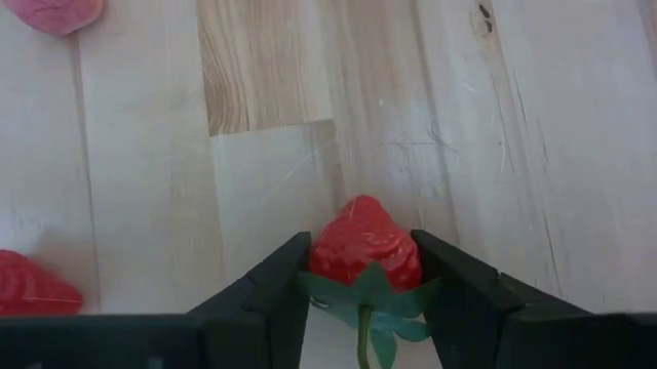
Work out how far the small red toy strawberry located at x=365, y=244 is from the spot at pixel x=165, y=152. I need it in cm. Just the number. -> 8
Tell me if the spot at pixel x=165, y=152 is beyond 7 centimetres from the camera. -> yes
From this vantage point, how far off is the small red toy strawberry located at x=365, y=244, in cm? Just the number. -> 8
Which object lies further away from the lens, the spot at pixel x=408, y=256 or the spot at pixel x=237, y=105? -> spot at pixel x=237, y=105
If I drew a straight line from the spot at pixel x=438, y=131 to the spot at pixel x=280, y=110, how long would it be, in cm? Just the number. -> 6
